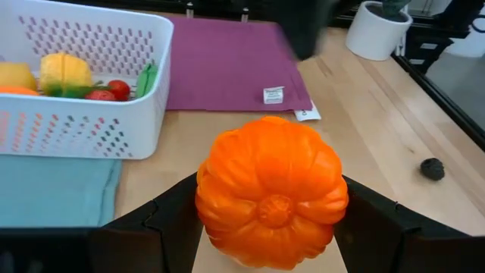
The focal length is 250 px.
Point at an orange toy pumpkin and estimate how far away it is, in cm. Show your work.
Location: (271, 197)
Endpoints: (235, 257), (308, 127)
Apparent span = sqrt((308 - 235)^2 + (257 - 127)^2) = 149 px
True span: about 5.1 cm
Distance = focal length * true span / apparent span = 250 * 5.1 / 149 = 8.6 cm
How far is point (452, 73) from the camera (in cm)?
239.3
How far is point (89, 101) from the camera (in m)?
0.171
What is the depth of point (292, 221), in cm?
8.1
